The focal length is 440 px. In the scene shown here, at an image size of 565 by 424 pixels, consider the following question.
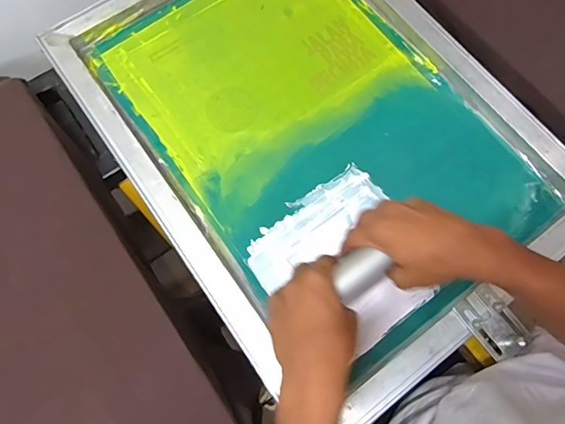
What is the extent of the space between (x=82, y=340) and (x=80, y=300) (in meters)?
0.050

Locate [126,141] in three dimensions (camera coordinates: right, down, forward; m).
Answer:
(-0.198, -0.090, 0.585)

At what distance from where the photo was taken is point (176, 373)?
526 mm

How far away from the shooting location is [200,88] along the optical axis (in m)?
0.626

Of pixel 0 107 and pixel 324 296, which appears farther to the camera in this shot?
pixel 0 107

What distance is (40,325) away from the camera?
1.789 feet

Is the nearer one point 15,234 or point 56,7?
point 15,234

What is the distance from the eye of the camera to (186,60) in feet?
2.104

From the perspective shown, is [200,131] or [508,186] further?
[200,131]

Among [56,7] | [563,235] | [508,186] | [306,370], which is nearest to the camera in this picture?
[306,370]

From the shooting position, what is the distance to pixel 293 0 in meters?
0.662

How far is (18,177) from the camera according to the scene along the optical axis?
61.1 cm

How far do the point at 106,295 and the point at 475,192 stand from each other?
0.487 m

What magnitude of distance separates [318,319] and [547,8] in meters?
0.647

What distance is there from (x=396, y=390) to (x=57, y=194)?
1.600 feet

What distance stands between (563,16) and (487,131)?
0.901 feet

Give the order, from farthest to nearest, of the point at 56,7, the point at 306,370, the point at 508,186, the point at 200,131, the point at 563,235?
the point at 56,7, the point at 200,131, the point at 508,186, the point at 563,235, the point at 306,370

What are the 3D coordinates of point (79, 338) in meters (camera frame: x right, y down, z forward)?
(-0.237, 0.150, 0.545)

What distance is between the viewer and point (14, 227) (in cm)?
58.7

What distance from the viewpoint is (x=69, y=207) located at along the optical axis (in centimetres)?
60.0

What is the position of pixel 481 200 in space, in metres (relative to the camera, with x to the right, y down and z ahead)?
(0.260, -0.016, 0.546)

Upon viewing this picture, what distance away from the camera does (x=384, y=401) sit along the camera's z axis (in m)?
0.459

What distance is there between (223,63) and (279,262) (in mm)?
299
